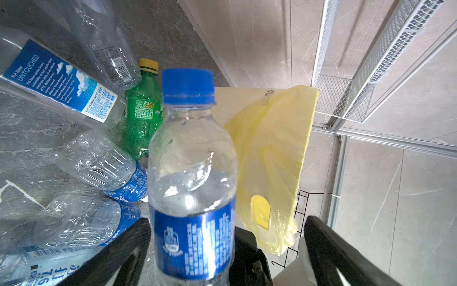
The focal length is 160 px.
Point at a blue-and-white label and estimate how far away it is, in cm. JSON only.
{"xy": [38, 70], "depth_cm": 15.5}
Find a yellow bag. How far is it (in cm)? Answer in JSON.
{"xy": [269, 129], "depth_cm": 21.9}
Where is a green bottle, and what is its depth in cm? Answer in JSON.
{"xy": [145, 107], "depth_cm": 26.2}
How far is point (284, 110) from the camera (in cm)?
22.6
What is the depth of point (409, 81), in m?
0.393
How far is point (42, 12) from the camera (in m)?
0.184
